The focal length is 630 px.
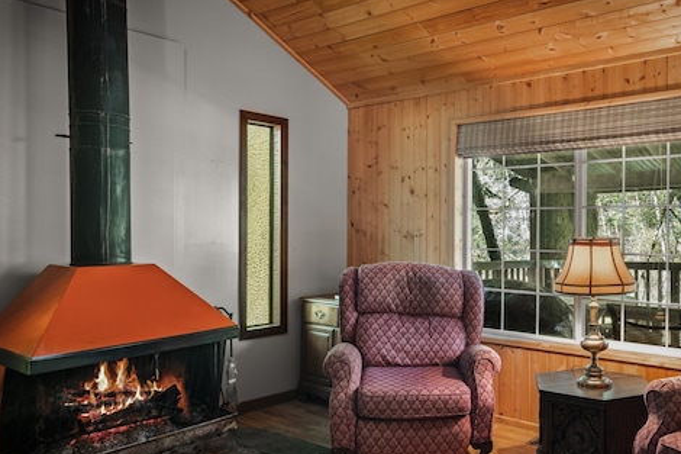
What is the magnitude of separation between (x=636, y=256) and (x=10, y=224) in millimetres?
3470

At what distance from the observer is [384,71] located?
444 centimetres

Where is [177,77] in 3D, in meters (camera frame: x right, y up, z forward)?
(-0.99, 0.91, 3.97)

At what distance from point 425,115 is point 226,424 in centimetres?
252

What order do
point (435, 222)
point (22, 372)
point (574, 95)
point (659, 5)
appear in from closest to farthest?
point (22, 372) → point (659, 5) → point (574, 95) → point (435, 222)

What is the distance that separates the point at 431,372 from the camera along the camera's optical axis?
11.6 ft

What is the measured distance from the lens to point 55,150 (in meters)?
3.42

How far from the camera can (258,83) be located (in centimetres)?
442

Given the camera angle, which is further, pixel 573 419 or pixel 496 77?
pixel 496 77

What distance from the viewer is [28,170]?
3.33 m

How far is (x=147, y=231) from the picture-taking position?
3.79 meters

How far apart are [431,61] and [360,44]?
0.49 metres

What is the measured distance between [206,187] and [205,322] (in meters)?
1.18

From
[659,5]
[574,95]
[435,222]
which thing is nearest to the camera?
[659,5]

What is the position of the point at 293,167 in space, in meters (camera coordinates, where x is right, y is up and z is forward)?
(-0.34, 0.43, 4.63)

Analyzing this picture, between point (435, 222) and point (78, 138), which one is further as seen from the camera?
point (435, 222)

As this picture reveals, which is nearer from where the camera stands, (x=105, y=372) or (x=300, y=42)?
(x=105, y=372)

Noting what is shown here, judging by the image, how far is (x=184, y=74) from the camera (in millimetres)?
4009

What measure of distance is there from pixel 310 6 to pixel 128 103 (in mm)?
1446

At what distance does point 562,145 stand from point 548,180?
33cm

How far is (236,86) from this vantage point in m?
4.29

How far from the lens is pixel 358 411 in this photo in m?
3.20

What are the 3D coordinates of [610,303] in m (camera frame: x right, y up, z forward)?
(1.74, -0.49, 3.92)
